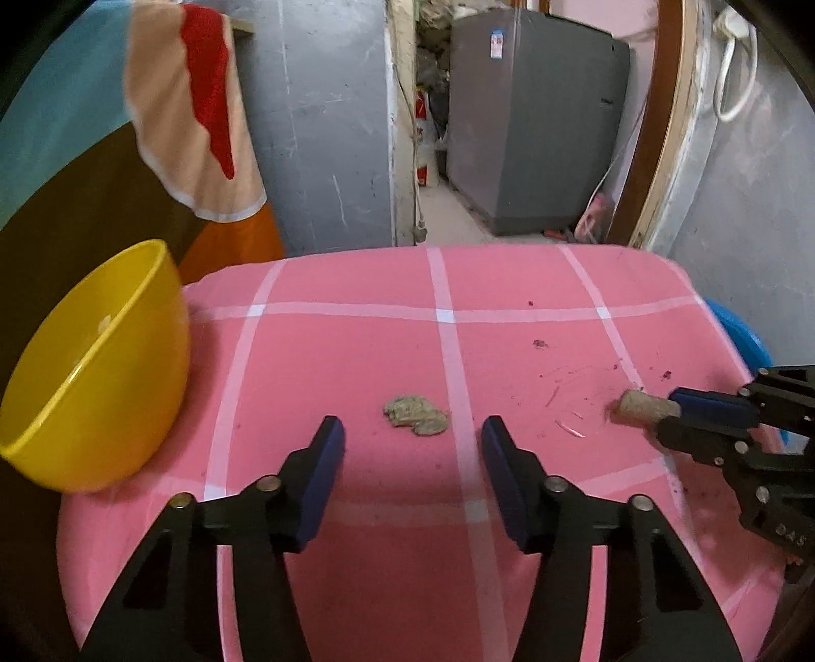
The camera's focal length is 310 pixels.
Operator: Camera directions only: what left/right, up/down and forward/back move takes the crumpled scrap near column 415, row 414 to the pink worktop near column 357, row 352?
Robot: 2.7 cm left, 2.4 cm up, 2.4 cm forward
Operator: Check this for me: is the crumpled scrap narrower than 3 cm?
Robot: yes
